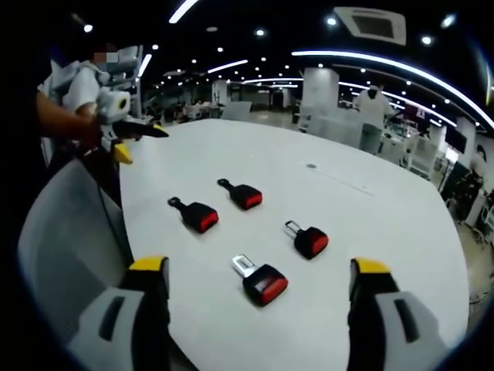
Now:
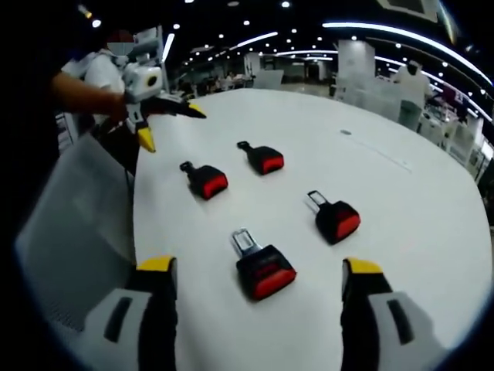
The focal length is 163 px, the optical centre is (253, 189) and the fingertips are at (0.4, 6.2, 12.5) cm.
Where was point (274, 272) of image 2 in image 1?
[273, 282]
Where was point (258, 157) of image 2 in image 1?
[240, 195]
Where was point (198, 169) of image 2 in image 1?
[189, 206]
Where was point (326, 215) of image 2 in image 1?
[301, 238]
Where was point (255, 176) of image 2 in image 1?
[238, 211]
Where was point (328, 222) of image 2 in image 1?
[304, 244]
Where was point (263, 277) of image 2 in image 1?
[266, 287]
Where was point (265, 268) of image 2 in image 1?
[265, 280]
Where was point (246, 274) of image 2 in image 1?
[251, 287]
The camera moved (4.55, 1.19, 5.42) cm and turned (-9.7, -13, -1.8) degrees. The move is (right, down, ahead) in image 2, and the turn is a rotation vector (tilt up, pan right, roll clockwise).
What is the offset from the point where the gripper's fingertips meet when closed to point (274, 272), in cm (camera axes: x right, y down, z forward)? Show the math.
Match in image 1: (273, 282)
Lens distortion: significant, but it mostly cancels in the depth
Without the rotation = (273, 282) rotated by (9.7, 13, 1.8) degrees = (307, 253)
Disparity in x = 307 - 274 = 33 px
Pixels from centre = 307 - 253 = 54 px
Depth = (focal length * move right - pixels from centre * move ahead) / disparity = (163 * 4.55 - 54 * 5.42) / 33 = (741.65 - 292.68) / 33 = 448.97 / 33 = 13.6 cm
Right of the camera: about 2.0 cm
Down from the camera: about 7.7 cm
From the fingertips = (right, down, depth) - fingertips = (2.0, 7.7, 13.6) - (0.4, 6.2, 12.5) = (1.6, 1.5, 1.1) cm
Would closing now pinch that exact spot? maybe
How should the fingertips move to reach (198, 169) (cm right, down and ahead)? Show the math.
Match in image 1: (189, 206)
Lens distortion: small
Without the rotation = (189, 206) rotated by (9.7, 13, 1.8) degrees = (229, 177)
Disparity in x = 229 - 198 = 31 px
Pixels from centre = 229 - 253 = -24 px
Depth = (focal length * move right - pixels from centre * move ahead) / disparity = (163 * 4.55 - (-24) * 5.42) / 31 = (741.65 - (-130.08)) / 31 = 871.73 / 31 = 28.1 cm
Right of the camera: about -9.8 cm
Down from the camera: about -3.5 cm
From the fingertips = (right, down, depth) - fingertips = (-9.8, -3.5, 28.1) - (0.4, 6.2, 12.5) = (-10.2, -9.7, 15.6) cm
Would closing now pinch that exact spot? no
